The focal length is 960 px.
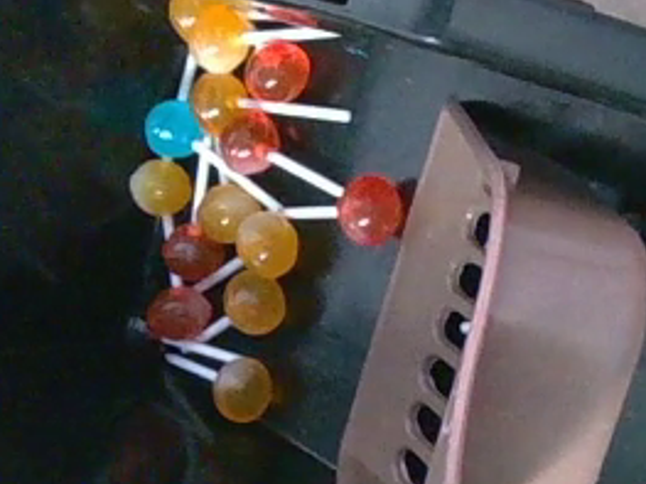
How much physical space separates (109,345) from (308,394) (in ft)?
0.20

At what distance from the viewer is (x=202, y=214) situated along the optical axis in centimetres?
22.7

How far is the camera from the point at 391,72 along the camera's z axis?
0.20 metres

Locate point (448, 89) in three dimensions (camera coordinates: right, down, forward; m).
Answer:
(0.026, -0.031, 0.192)

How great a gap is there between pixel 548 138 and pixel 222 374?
0.10 metres

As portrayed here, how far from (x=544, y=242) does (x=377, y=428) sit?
0.08 metres

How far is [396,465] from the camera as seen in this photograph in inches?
6.58

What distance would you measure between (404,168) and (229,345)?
66 millimetres

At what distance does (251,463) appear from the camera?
0.693 ft

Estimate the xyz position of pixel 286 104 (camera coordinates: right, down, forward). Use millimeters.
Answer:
(-7, -30, 216)

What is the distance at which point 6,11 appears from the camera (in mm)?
204

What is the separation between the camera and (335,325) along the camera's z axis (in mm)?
210

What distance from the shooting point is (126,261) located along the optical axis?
25.1 centimetres

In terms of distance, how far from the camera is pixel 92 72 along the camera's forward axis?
0.22 metres

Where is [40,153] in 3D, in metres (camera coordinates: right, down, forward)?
(-0.061, -0.020, 0.223)

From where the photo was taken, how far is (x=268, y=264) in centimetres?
21.3

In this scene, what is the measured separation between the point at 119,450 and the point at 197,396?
0.097ft
